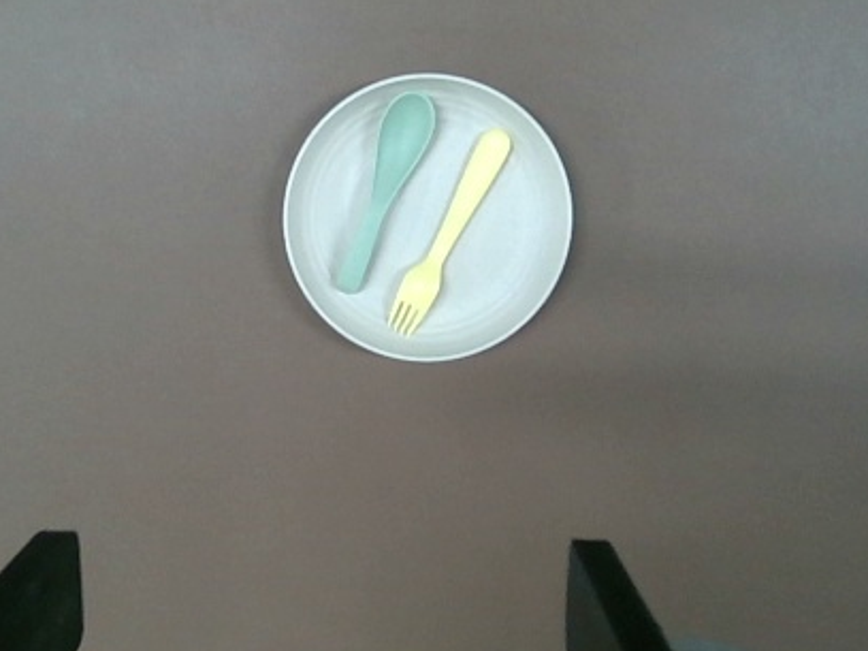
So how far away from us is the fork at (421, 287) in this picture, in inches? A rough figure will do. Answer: 23 in.
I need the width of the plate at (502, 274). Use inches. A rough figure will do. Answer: 8 in.
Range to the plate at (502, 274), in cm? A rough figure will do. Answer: 60 cm.
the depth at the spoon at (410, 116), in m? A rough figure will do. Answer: 0.57 m.
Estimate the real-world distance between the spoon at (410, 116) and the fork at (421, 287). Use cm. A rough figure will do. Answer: 12 cm.
